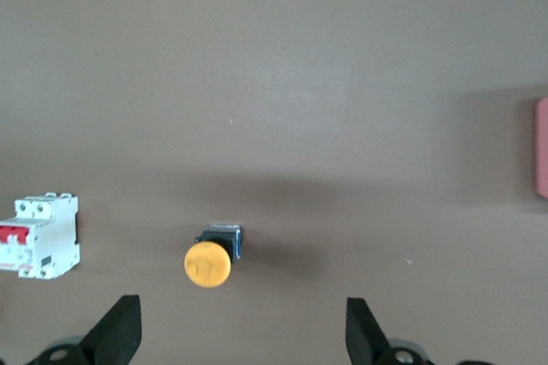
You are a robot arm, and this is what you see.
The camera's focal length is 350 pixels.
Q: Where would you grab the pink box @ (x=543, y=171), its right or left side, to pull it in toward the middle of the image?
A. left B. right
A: A
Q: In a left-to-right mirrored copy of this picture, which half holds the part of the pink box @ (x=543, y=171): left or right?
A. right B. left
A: B
